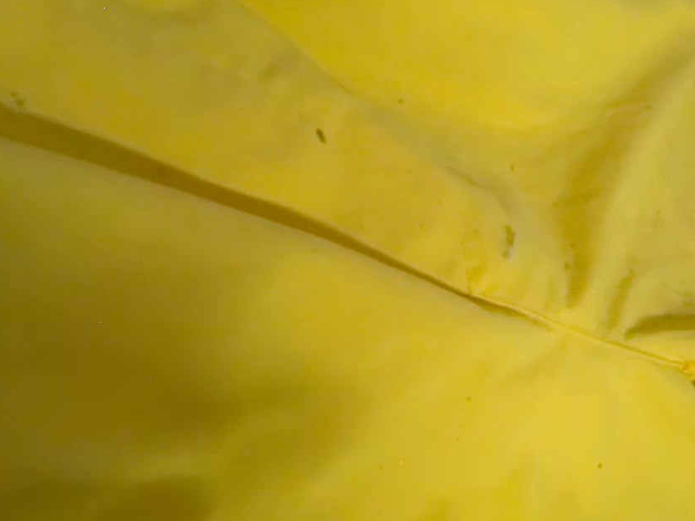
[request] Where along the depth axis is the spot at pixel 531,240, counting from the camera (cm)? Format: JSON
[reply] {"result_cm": 17.1}
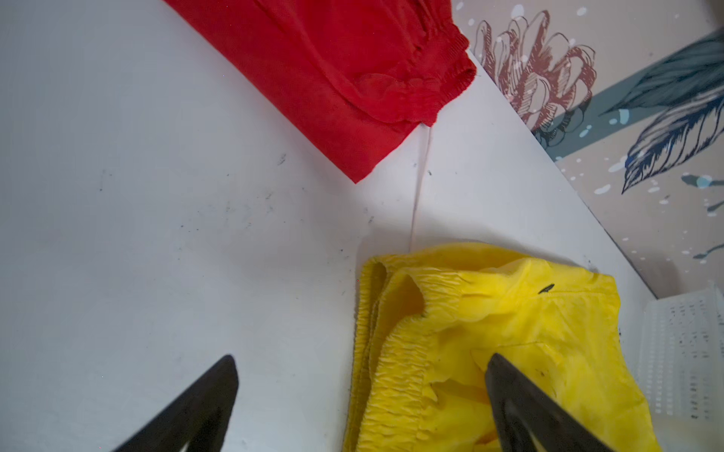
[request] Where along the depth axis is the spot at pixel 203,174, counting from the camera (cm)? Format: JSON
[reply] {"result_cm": 18.9}
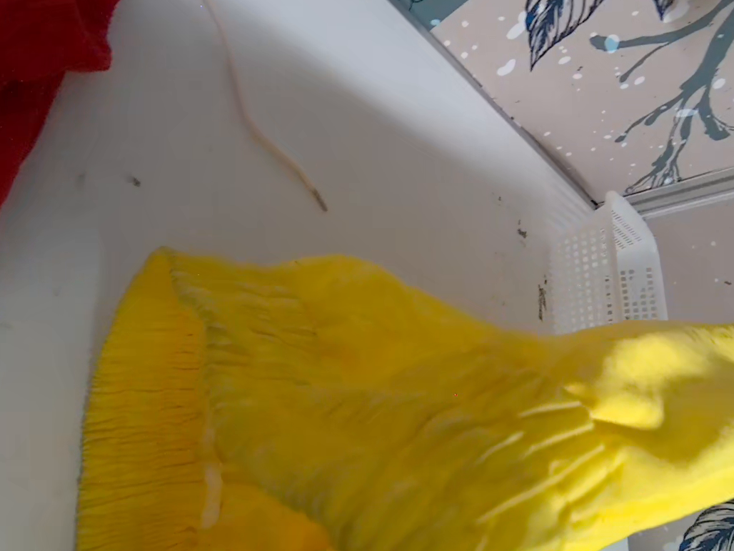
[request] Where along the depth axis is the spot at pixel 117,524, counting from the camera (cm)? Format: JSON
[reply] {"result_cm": 22.6}
